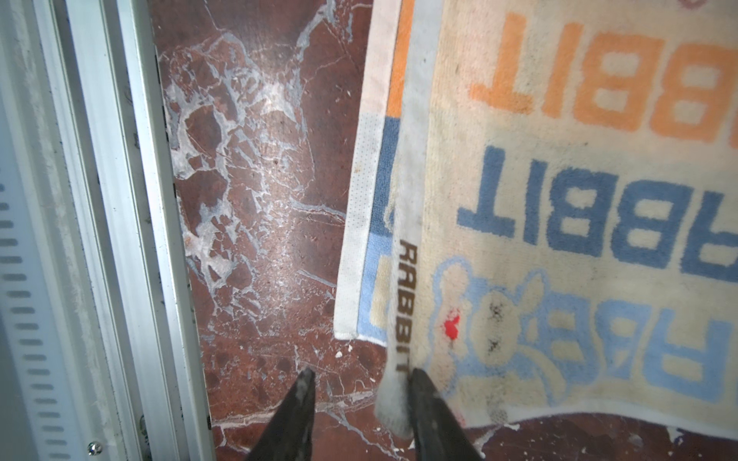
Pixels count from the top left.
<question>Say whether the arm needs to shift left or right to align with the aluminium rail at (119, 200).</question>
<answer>left</answer>
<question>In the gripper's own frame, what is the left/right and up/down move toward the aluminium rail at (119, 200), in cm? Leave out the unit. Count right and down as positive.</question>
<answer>[-14.8, -3.1]</answer>
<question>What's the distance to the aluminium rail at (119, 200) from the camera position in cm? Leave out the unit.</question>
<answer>16.3</answer>
